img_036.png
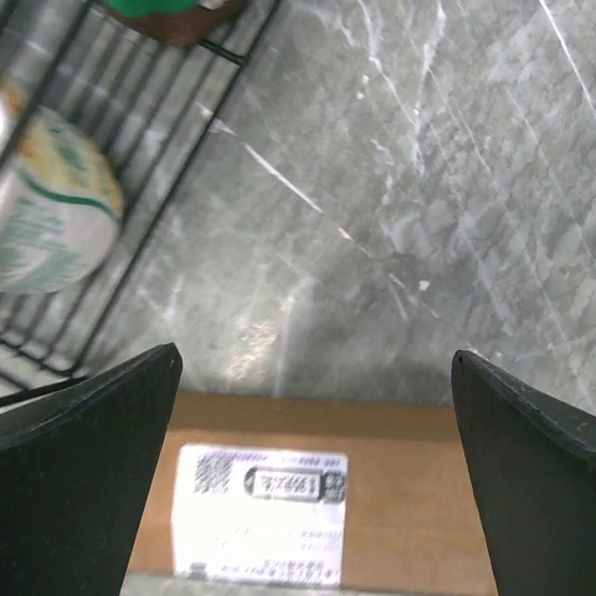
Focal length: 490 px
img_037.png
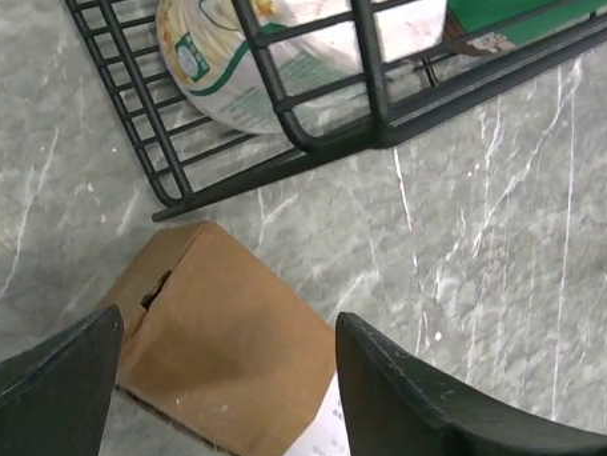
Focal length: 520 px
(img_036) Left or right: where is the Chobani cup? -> left
